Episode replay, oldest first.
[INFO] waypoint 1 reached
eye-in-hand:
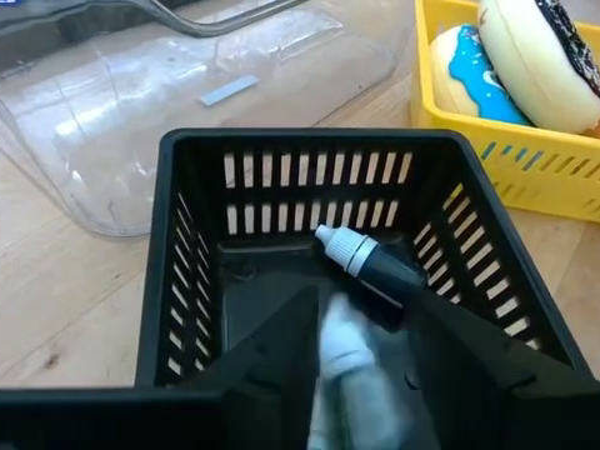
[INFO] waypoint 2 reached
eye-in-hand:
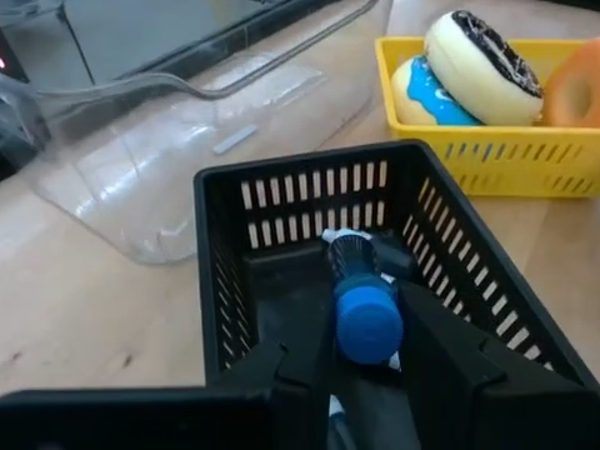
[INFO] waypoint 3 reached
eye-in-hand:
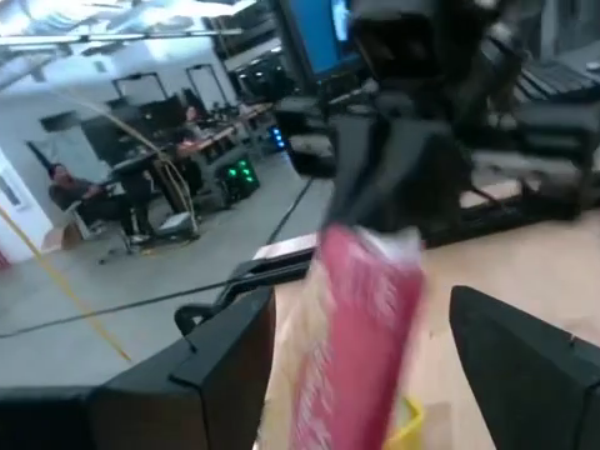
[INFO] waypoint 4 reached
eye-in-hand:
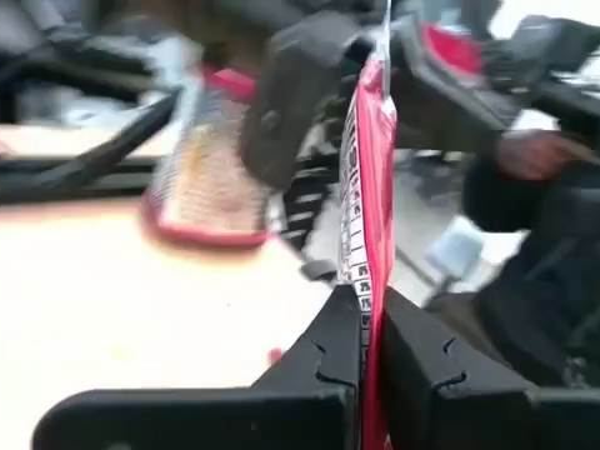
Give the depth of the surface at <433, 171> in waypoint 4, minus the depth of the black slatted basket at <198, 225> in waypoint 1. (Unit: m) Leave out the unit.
3.413

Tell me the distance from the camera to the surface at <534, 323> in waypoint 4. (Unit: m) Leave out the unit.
0.663

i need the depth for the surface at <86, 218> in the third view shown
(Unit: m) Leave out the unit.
4.390

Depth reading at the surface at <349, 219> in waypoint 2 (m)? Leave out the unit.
0.214

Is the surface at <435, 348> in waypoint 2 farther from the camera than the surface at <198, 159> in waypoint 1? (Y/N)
N.

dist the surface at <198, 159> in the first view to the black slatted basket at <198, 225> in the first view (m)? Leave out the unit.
0.024

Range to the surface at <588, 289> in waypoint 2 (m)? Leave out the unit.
0.196

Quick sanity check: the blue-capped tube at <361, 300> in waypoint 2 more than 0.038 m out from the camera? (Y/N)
Y.

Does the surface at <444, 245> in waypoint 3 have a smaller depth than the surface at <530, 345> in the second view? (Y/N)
N.

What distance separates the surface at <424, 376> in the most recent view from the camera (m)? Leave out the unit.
0.061

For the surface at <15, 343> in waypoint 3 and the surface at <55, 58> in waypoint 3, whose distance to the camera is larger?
surface at <55, 58> in waypoint 3

